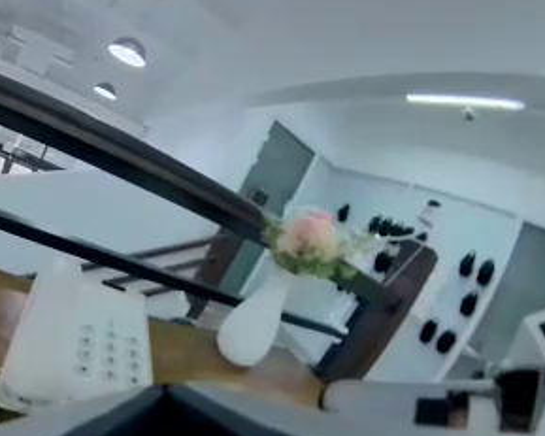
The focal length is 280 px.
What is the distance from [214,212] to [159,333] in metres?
0.349

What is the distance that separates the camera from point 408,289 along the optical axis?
1.638 m

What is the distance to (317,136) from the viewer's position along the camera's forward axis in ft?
16.498

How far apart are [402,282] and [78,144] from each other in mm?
1697

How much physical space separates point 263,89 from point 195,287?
2.615 metres

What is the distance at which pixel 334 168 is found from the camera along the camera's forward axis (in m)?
5.524

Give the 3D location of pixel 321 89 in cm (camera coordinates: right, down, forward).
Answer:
(47.3, -110.9, 257.3)

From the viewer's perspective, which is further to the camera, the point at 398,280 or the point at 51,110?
the point at 398,280

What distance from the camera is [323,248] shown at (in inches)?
22.60

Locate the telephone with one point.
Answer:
[76, 344]

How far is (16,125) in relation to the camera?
0.404 m

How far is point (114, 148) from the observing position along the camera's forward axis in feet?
1.776

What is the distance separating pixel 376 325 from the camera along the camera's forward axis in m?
1.527

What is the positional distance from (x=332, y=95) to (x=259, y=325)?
2.403 meters

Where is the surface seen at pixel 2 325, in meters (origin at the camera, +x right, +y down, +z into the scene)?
(-0.388, 0.163, 0.273)

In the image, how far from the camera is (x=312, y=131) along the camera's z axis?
4915 mm
